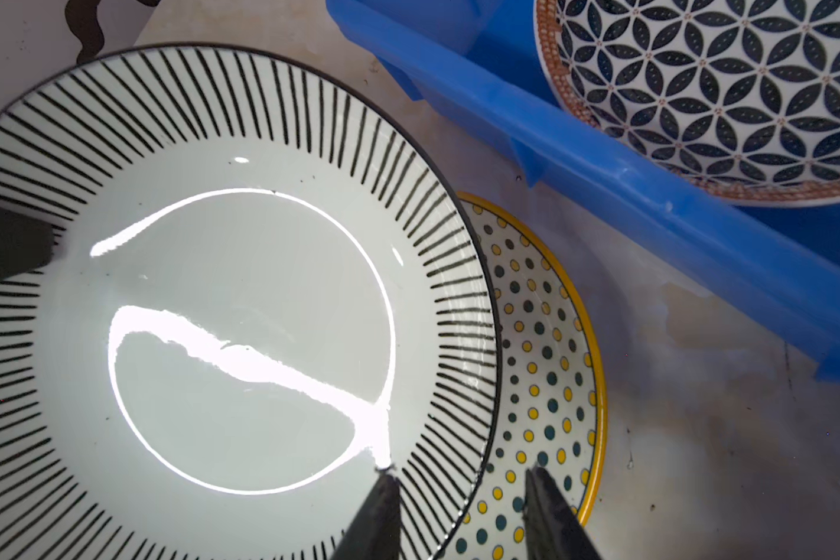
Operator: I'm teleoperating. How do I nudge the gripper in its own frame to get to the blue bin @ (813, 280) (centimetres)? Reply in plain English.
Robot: 9.2 centimetres to the right, 3.8 centimetres up and 2.6 centimetres forward from the fingertips.
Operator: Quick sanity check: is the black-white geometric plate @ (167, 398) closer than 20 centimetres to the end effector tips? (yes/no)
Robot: Yes
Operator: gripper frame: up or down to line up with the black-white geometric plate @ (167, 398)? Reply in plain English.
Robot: In the tool frame, the vertical direction toward the black-white geometric plate @ (167, 398) is down.
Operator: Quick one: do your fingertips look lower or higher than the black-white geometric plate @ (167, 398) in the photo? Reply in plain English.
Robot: The fingertips are lower in the photo.
